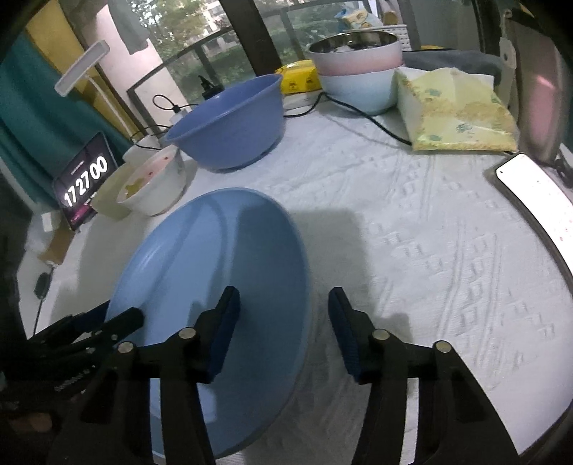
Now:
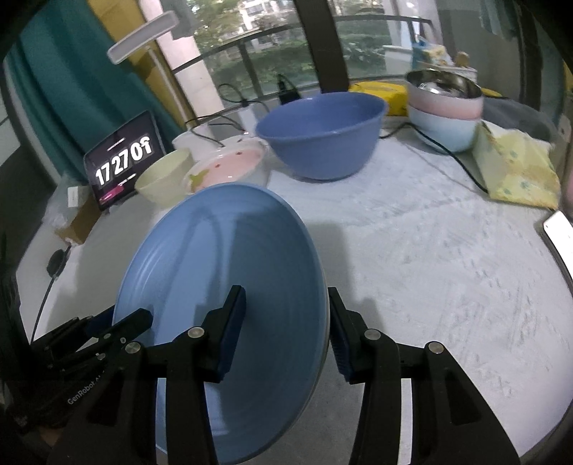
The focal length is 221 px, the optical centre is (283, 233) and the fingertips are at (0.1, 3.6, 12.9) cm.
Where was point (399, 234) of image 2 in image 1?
[292, 207]
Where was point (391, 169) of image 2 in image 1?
[302, 144]
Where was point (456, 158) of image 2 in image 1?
[368, 116]
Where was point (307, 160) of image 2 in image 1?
[210, 150]
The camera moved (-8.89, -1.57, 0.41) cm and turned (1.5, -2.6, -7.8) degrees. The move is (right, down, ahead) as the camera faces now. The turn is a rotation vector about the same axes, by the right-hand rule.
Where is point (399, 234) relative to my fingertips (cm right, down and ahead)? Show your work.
In image 1: (292, 207)
Lens distortion: too large to triangulate
Estimated depth ≈ 18.6 cm
Right of the camera ≈ 10.8 cm
Down from the camera ≈ 0.0 cm
From the fingertips = (right, down, depth) - fingertips = (10.8, 0.0, 18.6) - (0.1, 3.6, 12.9) = (10.7, -3.6, 5.7) cm
Would the fingertips close on that exact spot? no
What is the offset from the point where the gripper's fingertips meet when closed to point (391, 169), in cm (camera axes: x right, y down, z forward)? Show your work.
In image 1: (302, 144)
Lens distortion: too large to triangulate
Estimated depth ≈ 25.0 cm
Right of the camera ≈ 13.8 cm
Down from the camera ≈ -8.2 cm
From the fingertips = (right, down, depth) - fingertips = (13.8, -8.2, 25.0) - (0.1, 3.6, 12.9) = (13.7, -11.8, 12.1) cm
Would the fingertips close on that exact spot? no
